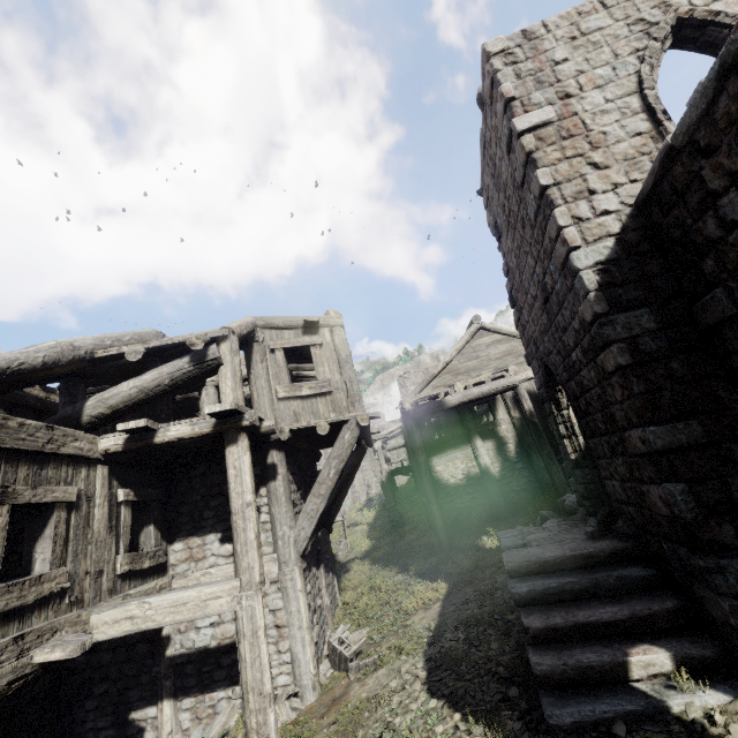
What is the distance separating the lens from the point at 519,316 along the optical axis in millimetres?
10852

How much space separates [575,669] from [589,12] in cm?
1114

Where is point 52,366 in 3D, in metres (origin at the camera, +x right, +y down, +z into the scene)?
(-4.90, -0.04, 5.71)

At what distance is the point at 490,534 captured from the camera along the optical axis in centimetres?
1300

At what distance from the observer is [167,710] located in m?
6.96

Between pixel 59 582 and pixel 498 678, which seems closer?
pixel 59 582

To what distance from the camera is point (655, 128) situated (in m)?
6.11

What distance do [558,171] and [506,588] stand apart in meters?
9.09

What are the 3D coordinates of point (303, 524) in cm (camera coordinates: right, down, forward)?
(-144, 344, 818)

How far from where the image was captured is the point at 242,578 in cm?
576

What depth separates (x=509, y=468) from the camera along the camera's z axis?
1578cm

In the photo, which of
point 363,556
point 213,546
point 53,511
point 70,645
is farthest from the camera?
point 363,556

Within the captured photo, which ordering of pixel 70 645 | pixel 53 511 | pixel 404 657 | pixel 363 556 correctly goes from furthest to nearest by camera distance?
pixel 363 556
pixel 404 657
pixel 53 511
pixel 70 645

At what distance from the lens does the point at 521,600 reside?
20.8 feet

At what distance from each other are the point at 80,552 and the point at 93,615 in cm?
94

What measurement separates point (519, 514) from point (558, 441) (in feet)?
17.4

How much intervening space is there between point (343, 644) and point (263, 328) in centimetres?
787

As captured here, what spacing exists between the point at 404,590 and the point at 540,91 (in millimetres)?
12432

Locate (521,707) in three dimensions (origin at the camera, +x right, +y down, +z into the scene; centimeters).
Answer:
(212, 469, 511)

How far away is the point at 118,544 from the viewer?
6516 mm

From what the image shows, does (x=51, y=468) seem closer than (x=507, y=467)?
Yes

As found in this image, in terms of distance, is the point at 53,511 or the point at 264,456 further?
the point at 264,456

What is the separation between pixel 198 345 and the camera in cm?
666
